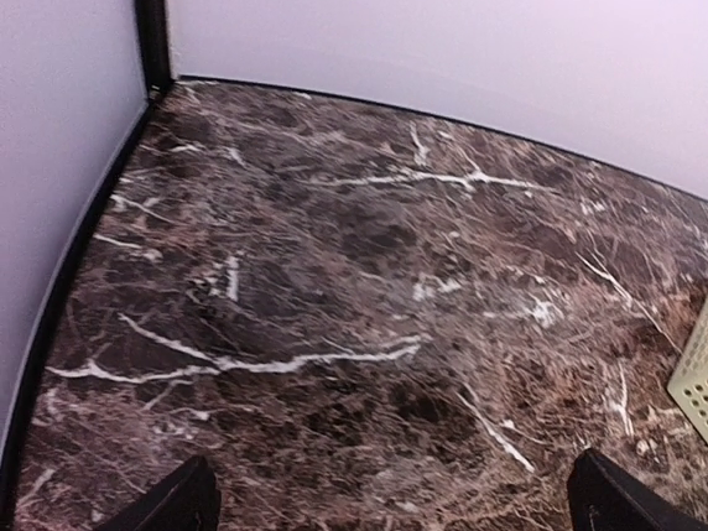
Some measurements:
How far are the pincers' tips from the pale green lattice basket @ (706, 386) (centimeters)? Round it.
=> About 36 centimetres
